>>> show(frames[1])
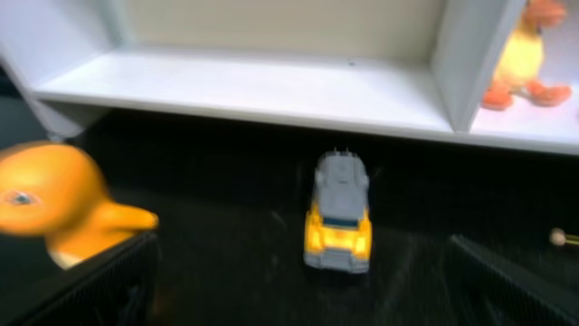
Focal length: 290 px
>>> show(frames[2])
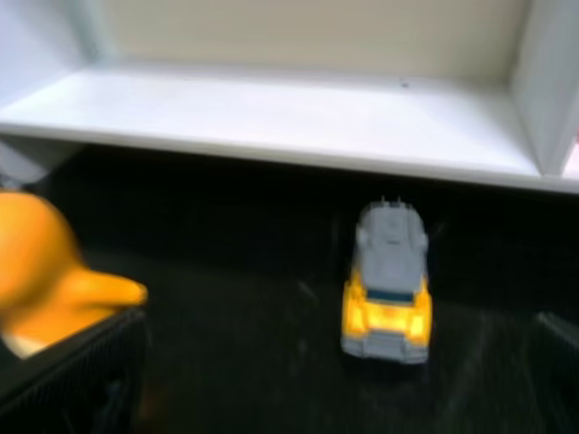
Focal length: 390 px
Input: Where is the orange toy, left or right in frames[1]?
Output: left
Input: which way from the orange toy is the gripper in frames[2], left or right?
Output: right
